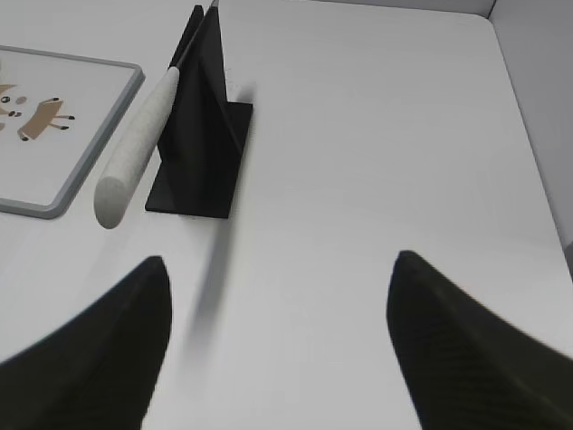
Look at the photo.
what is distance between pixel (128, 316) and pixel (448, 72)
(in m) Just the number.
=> 0.552
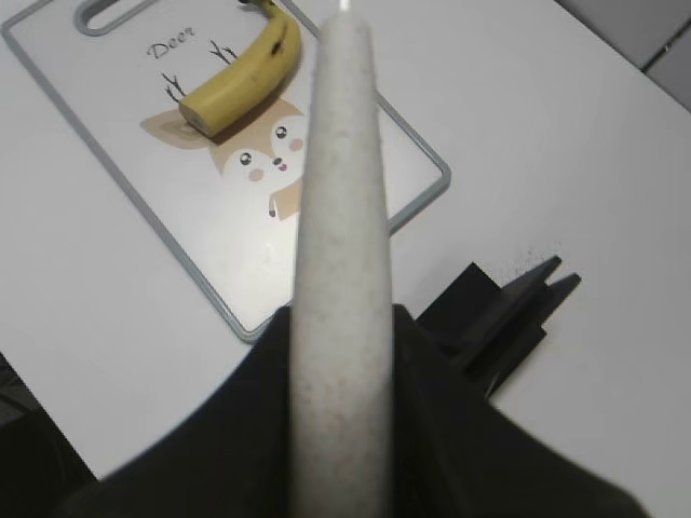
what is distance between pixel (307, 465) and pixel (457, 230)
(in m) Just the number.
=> 0.381
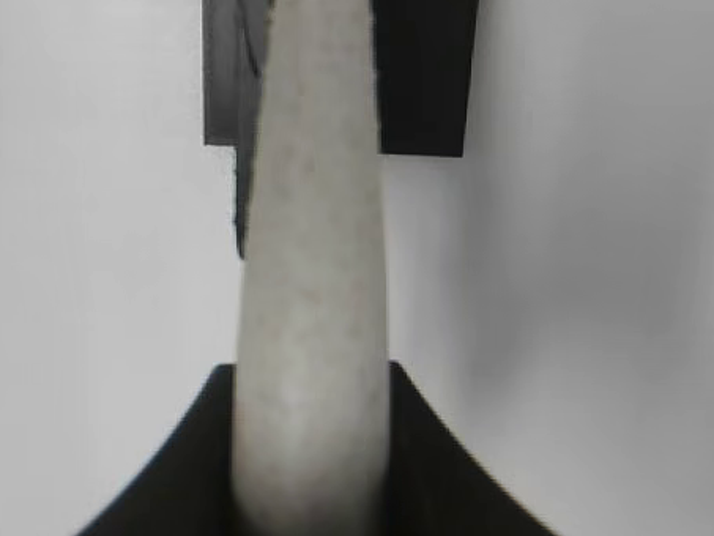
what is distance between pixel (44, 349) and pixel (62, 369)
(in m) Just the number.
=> 0.009
